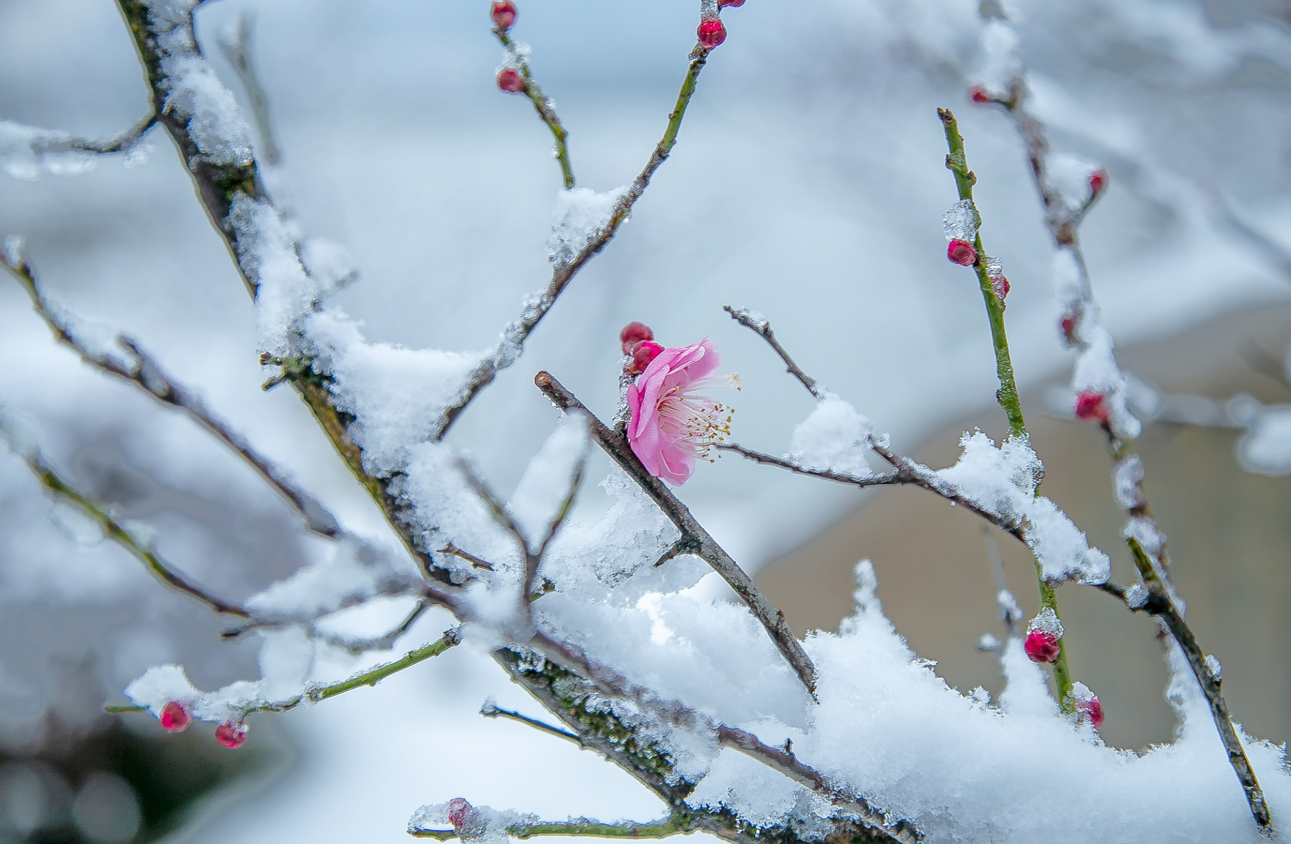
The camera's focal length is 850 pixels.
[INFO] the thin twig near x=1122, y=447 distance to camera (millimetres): 124
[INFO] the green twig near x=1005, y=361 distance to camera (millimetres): 145
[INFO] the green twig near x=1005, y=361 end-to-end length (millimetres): 105
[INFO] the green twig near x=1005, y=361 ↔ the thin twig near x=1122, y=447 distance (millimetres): 27
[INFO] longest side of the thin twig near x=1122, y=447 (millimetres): 135
